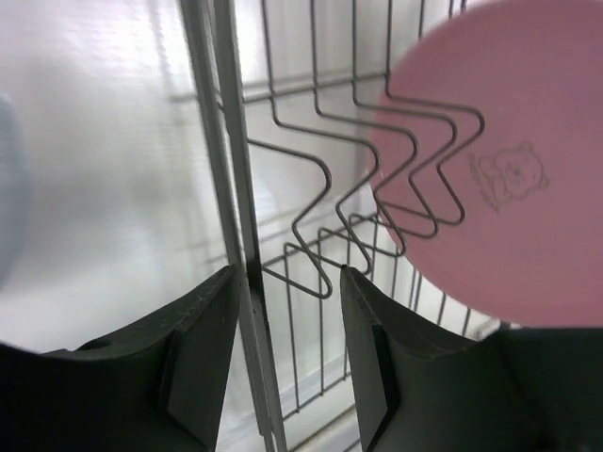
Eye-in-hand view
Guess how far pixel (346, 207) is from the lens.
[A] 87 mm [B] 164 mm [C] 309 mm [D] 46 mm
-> C
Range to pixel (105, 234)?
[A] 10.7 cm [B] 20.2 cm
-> B
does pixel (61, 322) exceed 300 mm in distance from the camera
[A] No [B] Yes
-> A
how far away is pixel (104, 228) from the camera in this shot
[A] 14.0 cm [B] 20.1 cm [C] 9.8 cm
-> B
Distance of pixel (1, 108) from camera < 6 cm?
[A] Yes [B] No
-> B
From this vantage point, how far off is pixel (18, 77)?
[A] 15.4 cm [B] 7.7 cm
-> A
